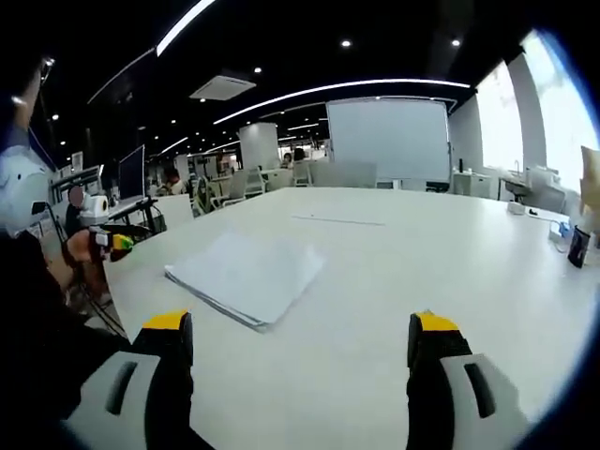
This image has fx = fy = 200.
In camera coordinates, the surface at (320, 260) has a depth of 37.1 centimetres.
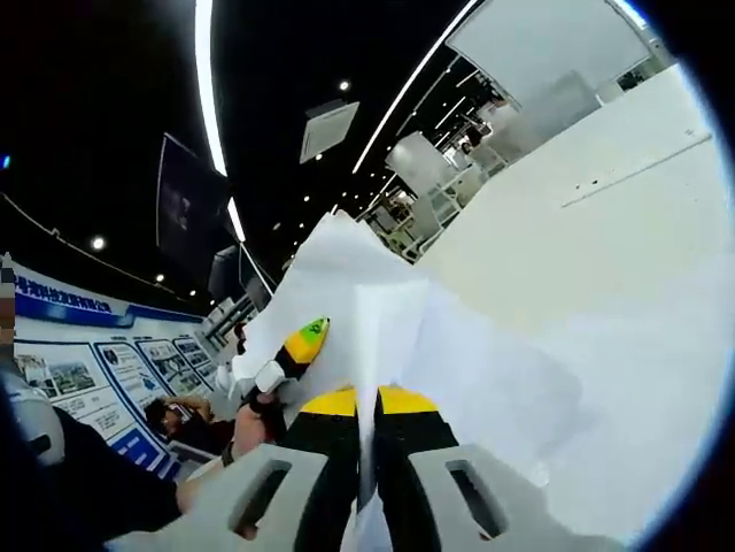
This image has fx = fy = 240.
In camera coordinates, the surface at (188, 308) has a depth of 394.5 centimetres.
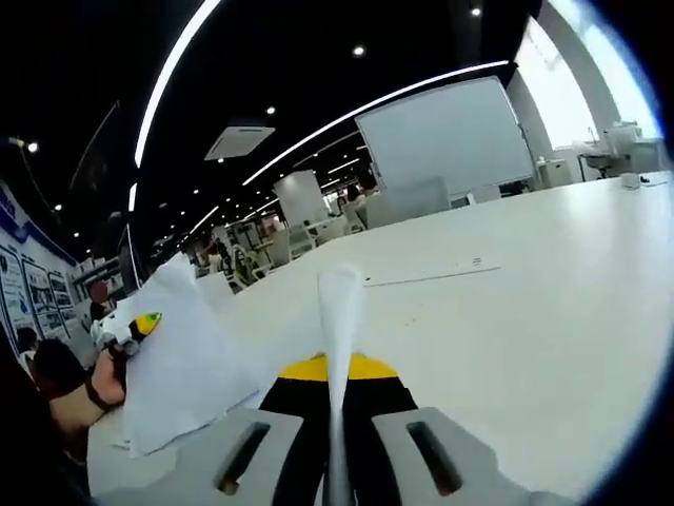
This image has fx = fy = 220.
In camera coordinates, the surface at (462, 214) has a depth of 64.6 centimetres.
